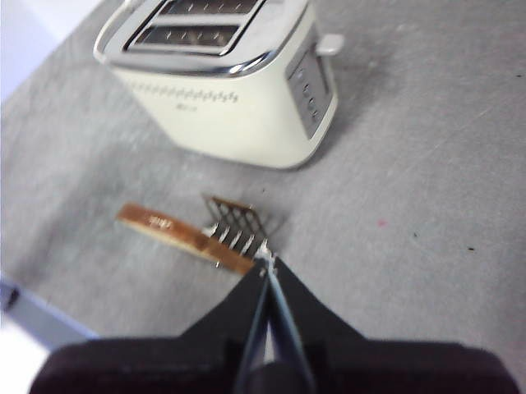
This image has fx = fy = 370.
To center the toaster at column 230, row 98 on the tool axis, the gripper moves 0.04 m to the left and 0.03 m up.
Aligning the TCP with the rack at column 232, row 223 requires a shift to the left.
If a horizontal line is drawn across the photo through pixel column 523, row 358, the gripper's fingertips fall above it.
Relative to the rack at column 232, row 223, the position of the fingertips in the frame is lower.
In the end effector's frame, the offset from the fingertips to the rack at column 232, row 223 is 0.05 m to the left, 0.13 m down and 0.32 m forward.
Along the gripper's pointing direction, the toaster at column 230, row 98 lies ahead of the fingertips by 0.29 m.
